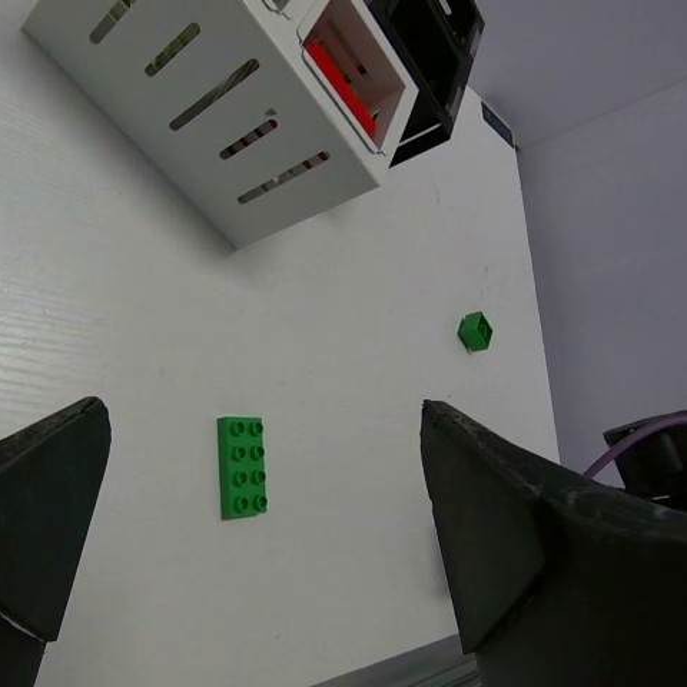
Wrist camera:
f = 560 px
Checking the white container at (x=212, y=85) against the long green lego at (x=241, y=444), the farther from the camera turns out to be the long green lego.
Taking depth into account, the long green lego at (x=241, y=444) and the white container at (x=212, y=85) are 21.7 centimetres apart.
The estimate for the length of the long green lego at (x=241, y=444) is 6.4 centimetres.
